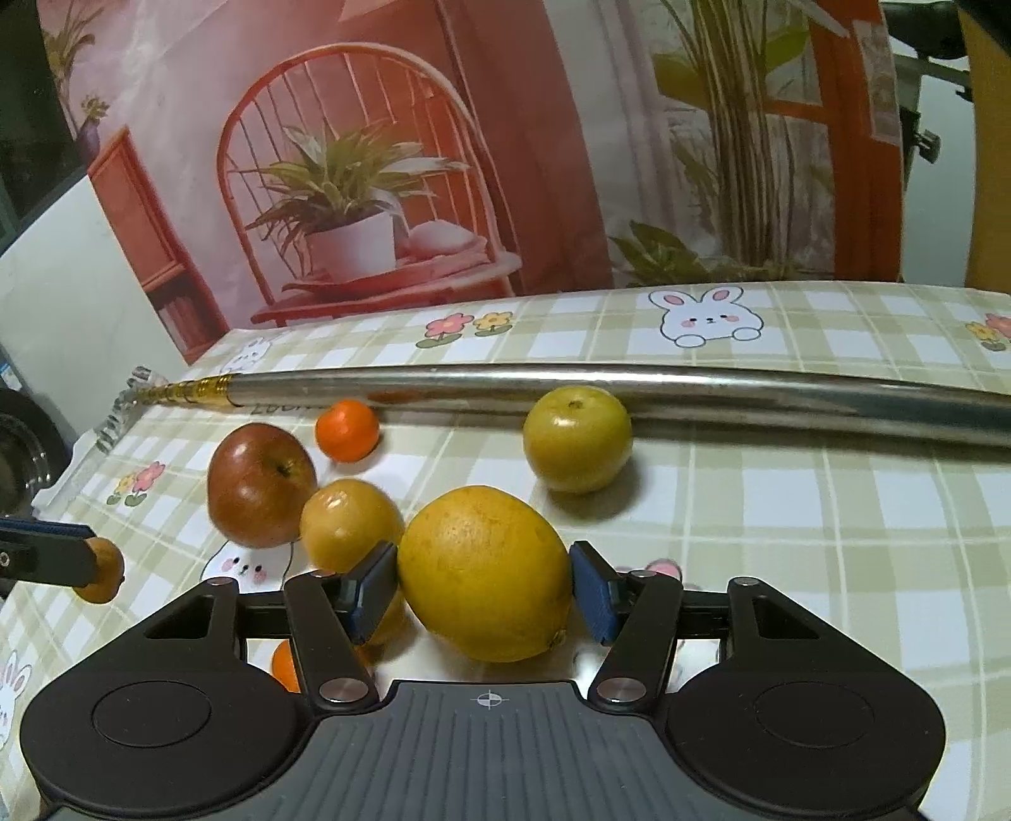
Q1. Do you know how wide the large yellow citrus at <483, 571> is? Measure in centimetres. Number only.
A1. 5.5

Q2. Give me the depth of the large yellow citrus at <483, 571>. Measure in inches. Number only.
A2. 4.7

